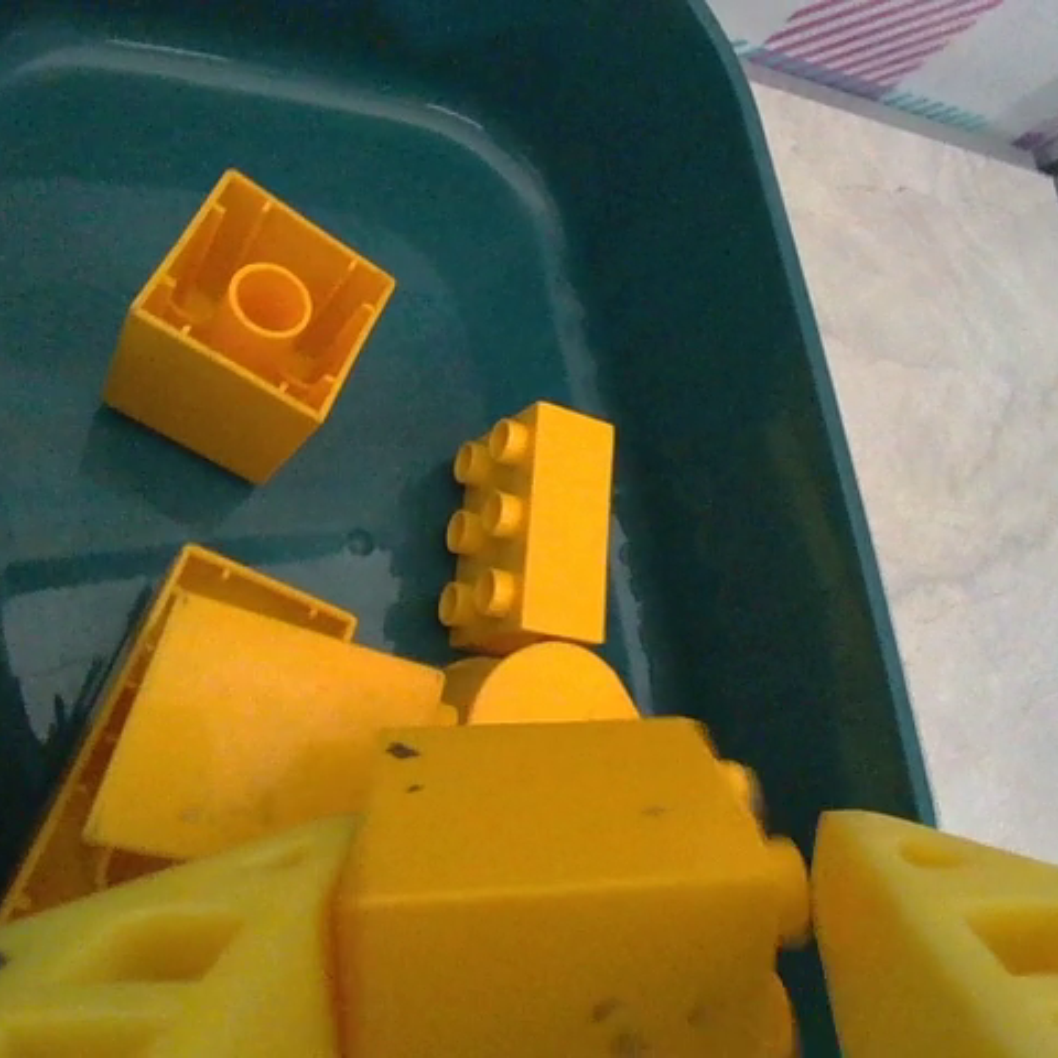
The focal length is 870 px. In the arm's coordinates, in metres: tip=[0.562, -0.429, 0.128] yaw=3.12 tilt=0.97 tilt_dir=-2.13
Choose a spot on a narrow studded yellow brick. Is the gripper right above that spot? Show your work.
Narrow studded yellow brick: at (534, 519)
Going straight down, the gripper lands at: (600, 859)
Error right in the picture: about 0.028 m, after correcting for the viewing angle (in raw pixels, the point is left of the landing spot)
Error up in the picture: about 0.062 m
Picture right, in the arm's axes = (cos(yaw), sin(yaw)) = (cos(3.12), sin(3.12)) = (-1.000, 0.022)
Picture up, in the arm's axes = (-sin(yaw), cos(yaw)) = (-0.022, -1.000)
Move = error right * picture right + error up * picture up = 0.028 * (-1.000, 0.022) + 0.062 * (-0.022, -1.000) = (-0.029, -0.061) m
New position = tip + move = (0.562, -0.429) + (-0.029, -0.061) = (0.533, -0.490) m
Distance to move = sqrt((-0.029)^2 + (-0.061)^2) = 0.068 m
Lined up (within 0.02 m)? 0.068 >= 0.02, so no
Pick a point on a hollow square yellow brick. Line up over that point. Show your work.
Hollow square yellow brick: at (250, 325)
Going straight down, the gripper lands at: (600, 859)
Error right in the picture: about -0.033 m
Error up in the picture: about 0.079 m
Picture right, in the arm's axes = (cos(yaw), sin(yaw)) = (cos(3.12), sin(3.12)) = (-1.000, 0.022)
Picture up, in the arm's axes = (-sin(yaw), cos(yaw)) = (-0.022, -1.000)
Move = error right * picture right + error up * picture up = -0.033 * (-1.000, 0.022) + 0.079 * (-0.022, -1.000) = (0.031, -0.080) m
New position = tip + move = (0.562, -0.429) + (0.031, -0.080) = (0.593, -0.509) m
Distance to move = sqrt(0.031^2 + (-0.080)^2) = 0.086 m
Lined up before moving (within 0.02 m)? 0.086 >= 0.02, so no
